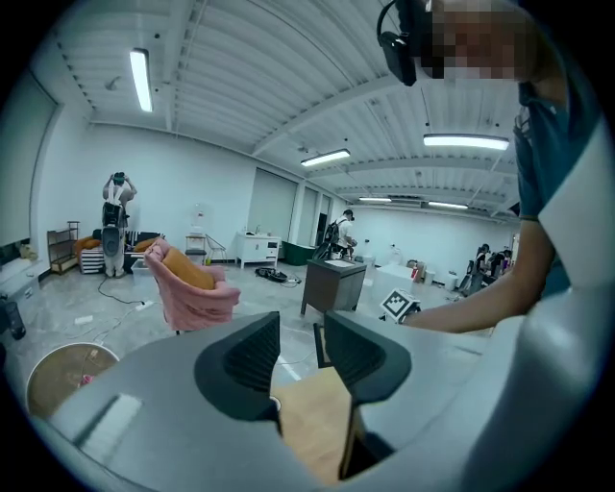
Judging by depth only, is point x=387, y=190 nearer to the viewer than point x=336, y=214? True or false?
true
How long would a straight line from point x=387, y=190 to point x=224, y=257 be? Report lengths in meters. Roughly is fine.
~5.8 meters
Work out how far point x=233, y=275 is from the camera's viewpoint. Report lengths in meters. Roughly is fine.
~3.0 meters
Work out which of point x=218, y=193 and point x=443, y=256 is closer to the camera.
point x=218, y=193
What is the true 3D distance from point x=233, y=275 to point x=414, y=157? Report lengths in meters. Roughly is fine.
~4.9 meters
